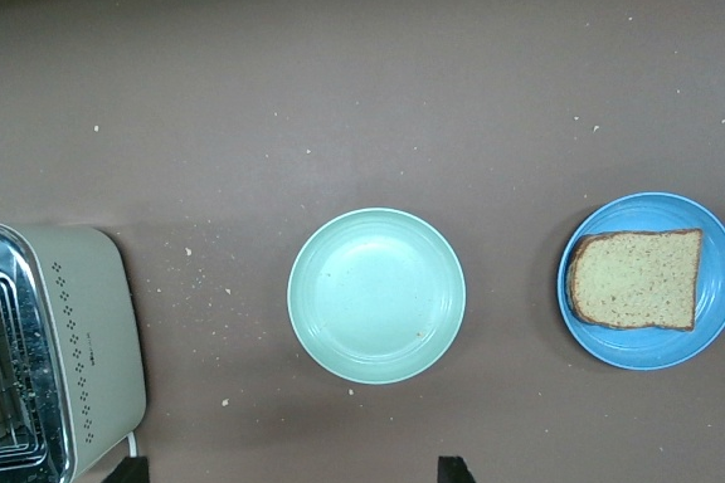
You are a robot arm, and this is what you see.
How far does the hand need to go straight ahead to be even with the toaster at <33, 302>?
About 238 millimetres

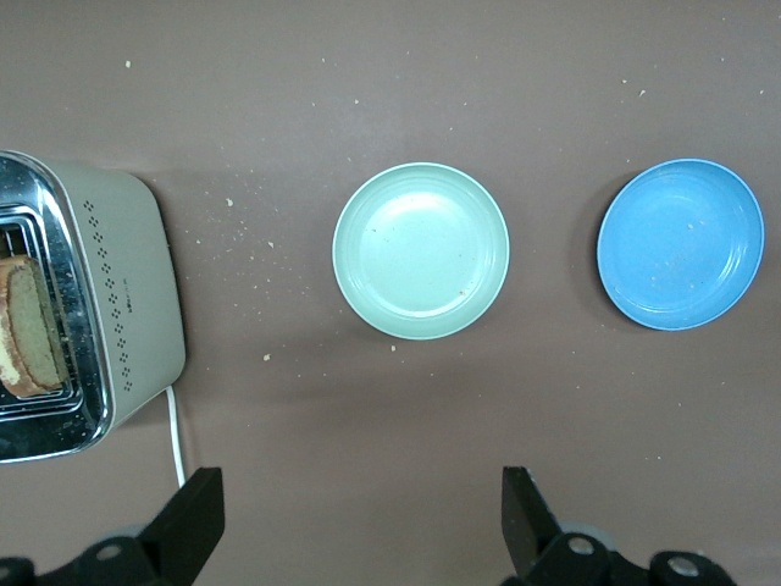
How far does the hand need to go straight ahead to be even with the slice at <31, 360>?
About 179 millimetres

